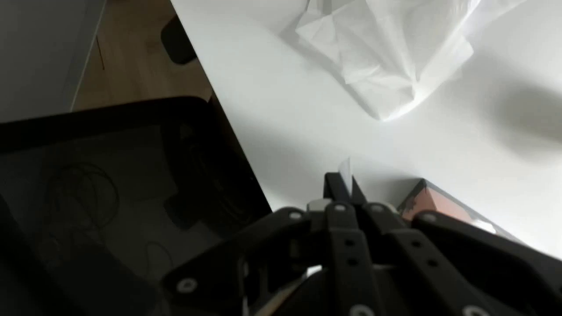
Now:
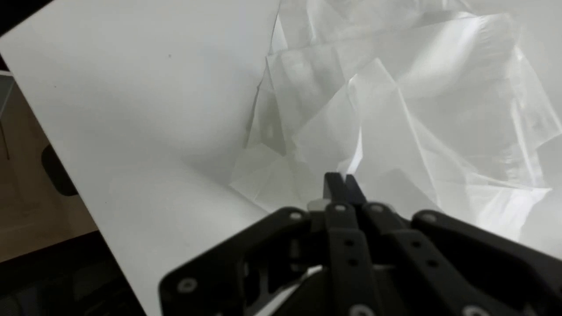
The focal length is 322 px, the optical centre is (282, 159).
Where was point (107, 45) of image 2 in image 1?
out of view
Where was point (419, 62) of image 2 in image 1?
out of view
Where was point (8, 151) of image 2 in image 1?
[103, 63]
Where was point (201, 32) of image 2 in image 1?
out of view
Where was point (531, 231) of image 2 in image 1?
[500, 72]
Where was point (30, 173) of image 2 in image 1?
[120, 82]
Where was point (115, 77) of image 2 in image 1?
out of view
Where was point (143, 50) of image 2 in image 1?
out of view
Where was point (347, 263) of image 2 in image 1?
on the gripper
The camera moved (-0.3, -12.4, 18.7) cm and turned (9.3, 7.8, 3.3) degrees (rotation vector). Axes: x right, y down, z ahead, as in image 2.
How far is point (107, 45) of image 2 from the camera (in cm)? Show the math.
In image 1: out of view, so can't triangulate
Estimated depth ~ 33.1 cm
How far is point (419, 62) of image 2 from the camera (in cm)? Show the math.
In image 1: out of view, so can't triangulate
Estimated depth ~ 28.2 cm
